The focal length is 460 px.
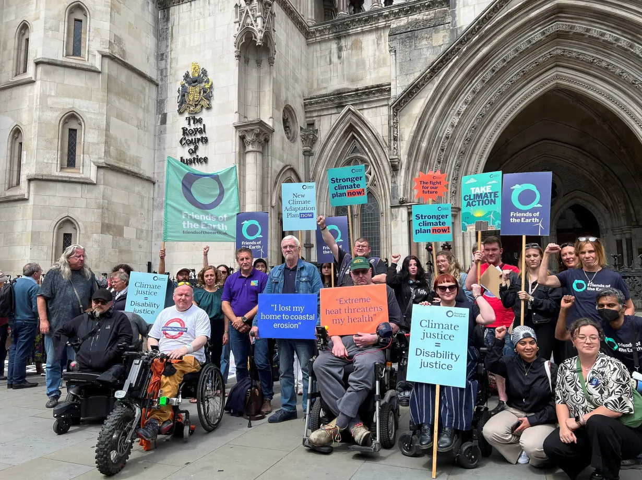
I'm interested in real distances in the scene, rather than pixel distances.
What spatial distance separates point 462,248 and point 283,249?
9619 mm

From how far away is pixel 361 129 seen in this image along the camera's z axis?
15.7 meters

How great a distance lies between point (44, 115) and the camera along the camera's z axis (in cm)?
1276

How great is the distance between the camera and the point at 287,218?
7477mm

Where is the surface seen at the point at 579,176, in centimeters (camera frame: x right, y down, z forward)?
(975, -241, 1723)

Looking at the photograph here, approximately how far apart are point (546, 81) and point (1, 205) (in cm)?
1602

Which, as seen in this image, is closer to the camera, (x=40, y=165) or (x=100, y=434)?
(x=100, y=434)

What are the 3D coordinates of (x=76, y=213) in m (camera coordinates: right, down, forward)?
(-6.87, -0.76, 12.84)

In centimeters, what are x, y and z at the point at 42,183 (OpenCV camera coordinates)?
(-766, -154, 1256)

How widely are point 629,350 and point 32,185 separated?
13.8m

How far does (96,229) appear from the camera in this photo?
13.0m

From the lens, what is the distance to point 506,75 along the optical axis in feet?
44.4

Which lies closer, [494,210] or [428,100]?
[494,210]

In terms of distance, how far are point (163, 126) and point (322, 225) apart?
11.2 meters

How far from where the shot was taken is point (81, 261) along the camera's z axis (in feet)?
21.4

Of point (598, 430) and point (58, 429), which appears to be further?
point (58, 429)

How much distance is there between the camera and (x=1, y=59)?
13.5m

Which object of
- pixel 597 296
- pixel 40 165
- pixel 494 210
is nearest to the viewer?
pixel 597 296

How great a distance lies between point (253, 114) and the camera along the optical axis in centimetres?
1432

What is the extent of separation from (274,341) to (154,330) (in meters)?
2.01

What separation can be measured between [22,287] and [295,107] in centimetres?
1079

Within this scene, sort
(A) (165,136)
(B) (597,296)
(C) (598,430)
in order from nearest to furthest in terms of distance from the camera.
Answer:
(C) (598,430)
(B) (597,296)
(A) (165,136)

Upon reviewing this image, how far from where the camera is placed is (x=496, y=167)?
18000 millimetres
